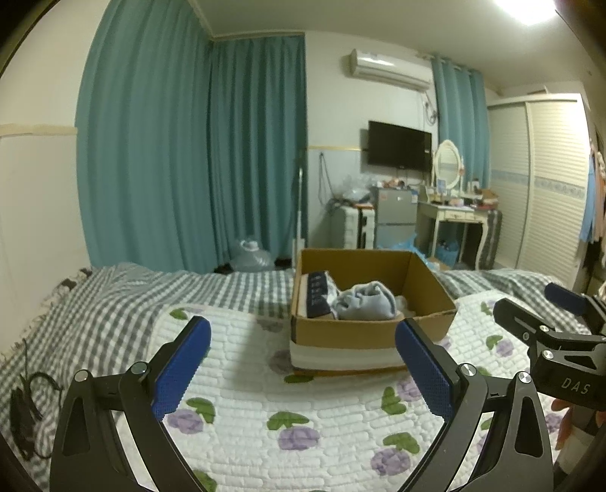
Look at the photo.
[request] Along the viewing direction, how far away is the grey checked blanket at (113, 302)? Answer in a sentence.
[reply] In camera coordinates, the grey checked blanket at (113, 302) has a depth of 0.28 m.
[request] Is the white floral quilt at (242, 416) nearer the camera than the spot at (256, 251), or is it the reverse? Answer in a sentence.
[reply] Looking at the white floral quilt at (242, 416) and the spot at (256, 251), what sits nearer the lens is the white floral quilt at (242, 416).
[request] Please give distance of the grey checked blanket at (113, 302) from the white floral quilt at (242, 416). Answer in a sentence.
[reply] Going straight from the grey checked blanket at (113, 302) to the white floral quilt at (242, 416) covers 0.27 m.
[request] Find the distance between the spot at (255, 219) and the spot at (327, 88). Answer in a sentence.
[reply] The real-world distance between the spot at (255, 219) and the spot at (327, 88) is approximately 1.42 m.
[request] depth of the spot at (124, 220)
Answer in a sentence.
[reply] The picture puts the spot at (124, 220) at a depth of 0.76 m.
